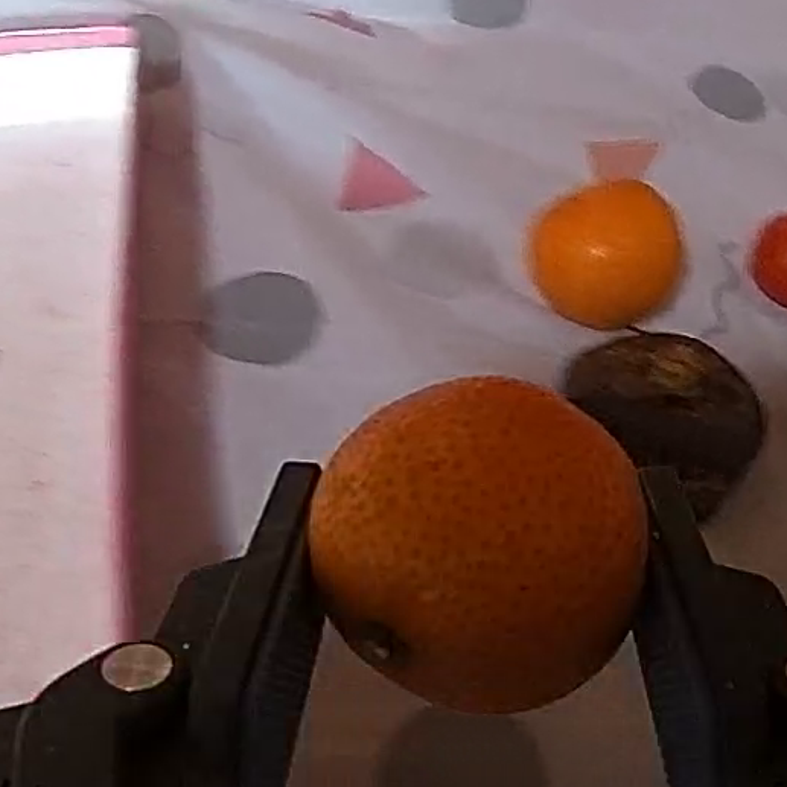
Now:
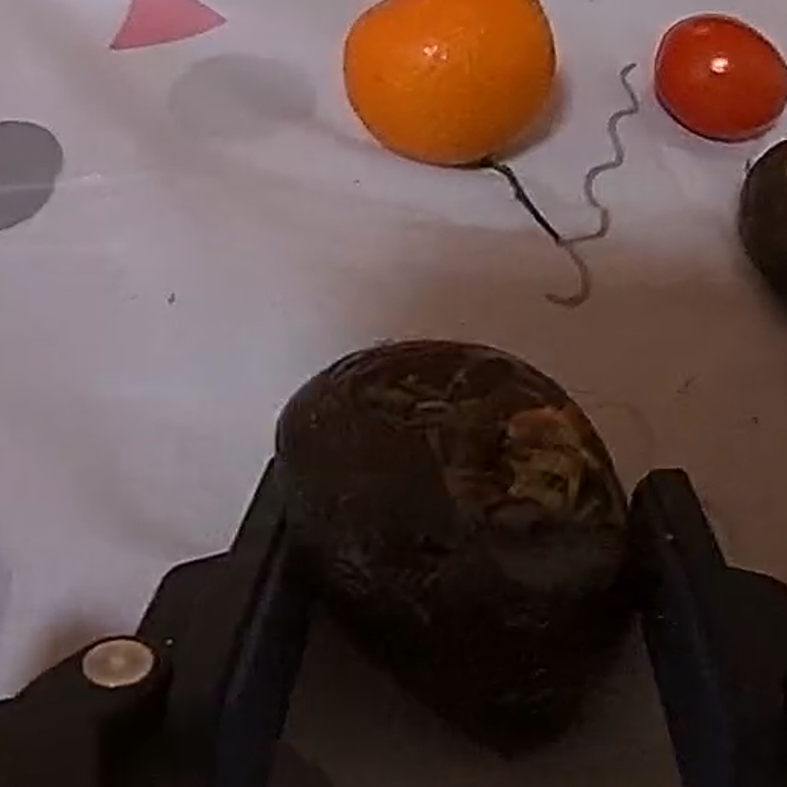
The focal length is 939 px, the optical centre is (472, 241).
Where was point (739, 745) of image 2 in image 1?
on the gripper
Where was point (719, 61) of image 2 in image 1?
out of view
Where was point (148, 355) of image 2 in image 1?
hidden
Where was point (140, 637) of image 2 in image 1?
on the gripper
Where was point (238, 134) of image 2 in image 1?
[447, 294]
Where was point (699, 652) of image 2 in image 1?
on the gripper
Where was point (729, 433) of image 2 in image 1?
out of view
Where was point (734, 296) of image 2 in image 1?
out of view
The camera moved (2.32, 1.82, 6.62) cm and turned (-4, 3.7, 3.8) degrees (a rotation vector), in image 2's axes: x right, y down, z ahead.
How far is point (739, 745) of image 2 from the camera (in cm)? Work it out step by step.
Match in image 1: it moves with the camera, so can't triangulate
Estimated depth ≈ 6.8 cm
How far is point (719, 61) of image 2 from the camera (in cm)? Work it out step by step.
Match in image 1: out of view, so can't triangulate
Estimated depth ≈ 19.4 cm
